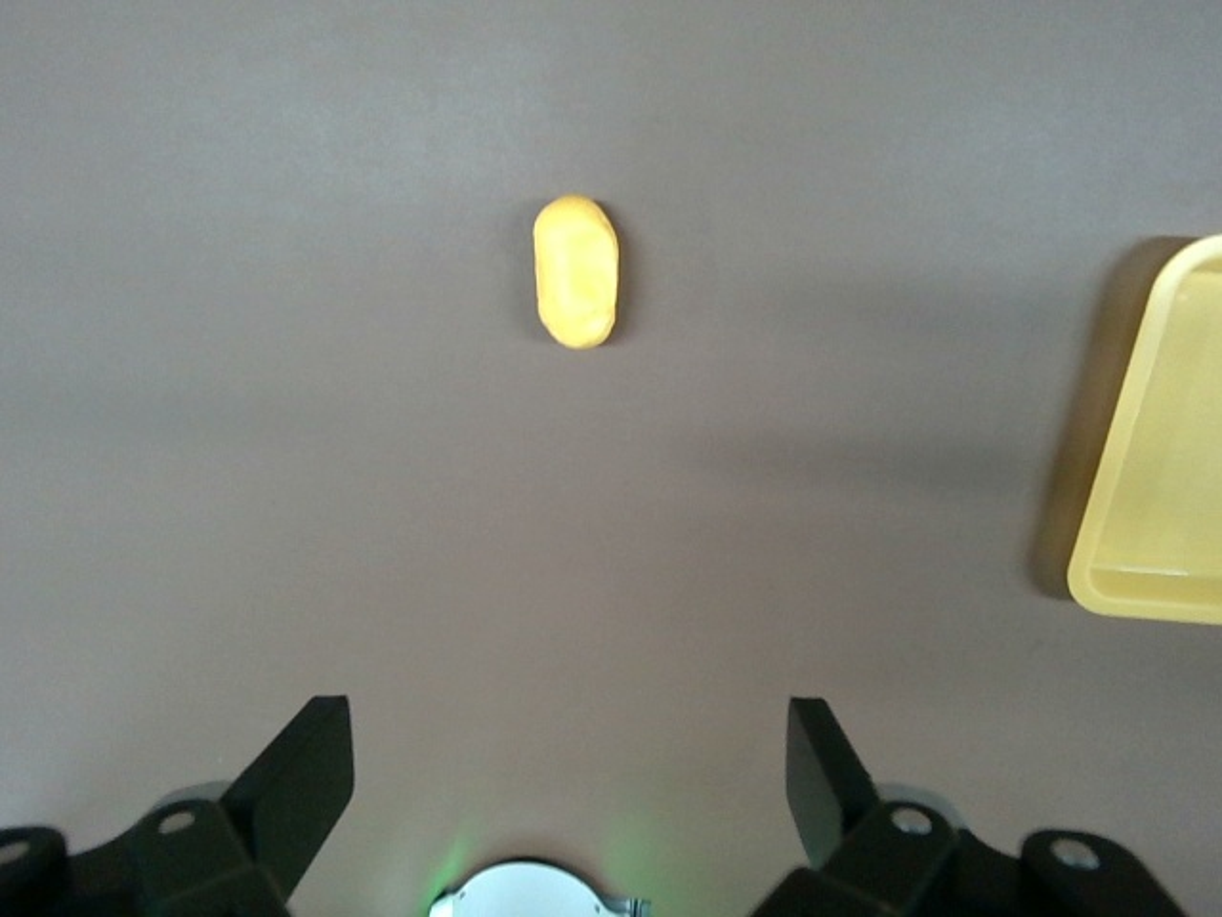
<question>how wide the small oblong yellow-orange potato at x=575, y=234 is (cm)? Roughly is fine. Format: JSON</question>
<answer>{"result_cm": 5}</answer>
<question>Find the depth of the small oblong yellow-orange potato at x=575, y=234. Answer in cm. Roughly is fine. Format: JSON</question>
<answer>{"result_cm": 44}</answer>
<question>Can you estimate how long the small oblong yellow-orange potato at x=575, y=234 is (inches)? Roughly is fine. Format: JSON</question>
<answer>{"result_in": 4}</answer>
